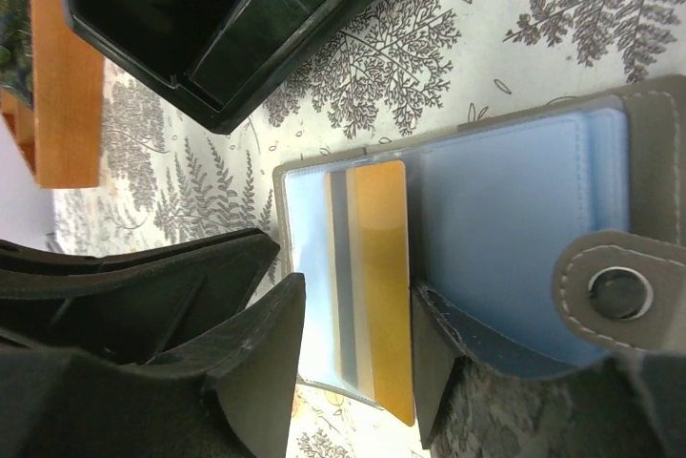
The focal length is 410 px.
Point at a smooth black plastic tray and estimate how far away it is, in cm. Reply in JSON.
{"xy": [234, 67], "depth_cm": 15.2}
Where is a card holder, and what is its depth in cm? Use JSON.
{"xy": [658, 143], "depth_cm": 9.5}
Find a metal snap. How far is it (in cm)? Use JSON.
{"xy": [619, 292], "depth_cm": 9.1}
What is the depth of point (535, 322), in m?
0.111
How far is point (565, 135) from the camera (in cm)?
9.9
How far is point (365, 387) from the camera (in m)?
0.157
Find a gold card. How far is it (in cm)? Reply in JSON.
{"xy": [377, 286], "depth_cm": 14.6}
